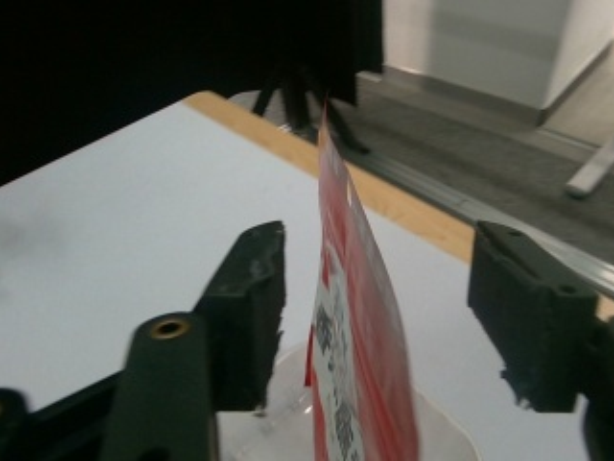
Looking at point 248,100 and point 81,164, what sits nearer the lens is point 81,164.
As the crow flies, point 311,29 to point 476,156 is seventy-four centimetres.
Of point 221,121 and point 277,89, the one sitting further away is point 277,89.
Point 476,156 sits one hundred forty-nine centimetres from the camera.
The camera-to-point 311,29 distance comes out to one hundred forty-four centimetres.
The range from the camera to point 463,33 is one hundred fifty-six centimetres.
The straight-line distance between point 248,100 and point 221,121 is one hundred twelve centimetres.
